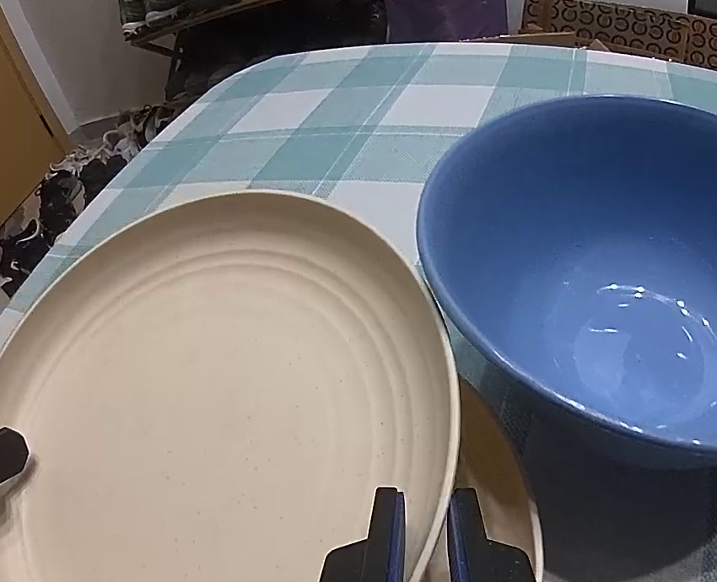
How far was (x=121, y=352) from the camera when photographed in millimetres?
197

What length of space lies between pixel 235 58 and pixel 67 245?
37.07 inches

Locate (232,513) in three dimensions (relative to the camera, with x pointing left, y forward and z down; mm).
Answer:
(41, 148, 68)

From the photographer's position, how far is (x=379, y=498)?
111mm

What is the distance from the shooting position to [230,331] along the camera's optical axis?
190 millimetres

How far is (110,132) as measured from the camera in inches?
57.34

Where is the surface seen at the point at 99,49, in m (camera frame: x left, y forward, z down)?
(0.960, 1.584, -0.916)

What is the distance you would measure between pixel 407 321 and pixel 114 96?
6.605 feet

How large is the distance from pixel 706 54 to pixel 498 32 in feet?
1.502

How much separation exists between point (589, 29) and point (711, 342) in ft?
3.349

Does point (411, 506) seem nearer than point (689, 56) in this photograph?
Yes

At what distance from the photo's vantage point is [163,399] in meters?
0.180

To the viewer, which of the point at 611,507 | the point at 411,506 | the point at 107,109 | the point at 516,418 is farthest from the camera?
the point at 107,109

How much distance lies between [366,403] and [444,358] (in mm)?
35

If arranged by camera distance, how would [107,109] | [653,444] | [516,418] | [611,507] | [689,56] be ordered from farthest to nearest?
1. [107,109]
2. [689,56]
3. [516,418]
4. [611,507]
5. [653,444]

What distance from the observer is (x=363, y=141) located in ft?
1.243

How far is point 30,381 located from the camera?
192mm

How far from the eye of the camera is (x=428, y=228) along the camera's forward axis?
0.158 metres

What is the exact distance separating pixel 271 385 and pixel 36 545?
4.54 inches

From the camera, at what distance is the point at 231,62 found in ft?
3.832

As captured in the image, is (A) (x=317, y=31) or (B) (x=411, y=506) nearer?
(B) (x=411, y=506)

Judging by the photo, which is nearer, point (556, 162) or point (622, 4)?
point (556, 162)

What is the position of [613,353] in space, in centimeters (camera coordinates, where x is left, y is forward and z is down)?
(-10.5, 19.5, 2.4)
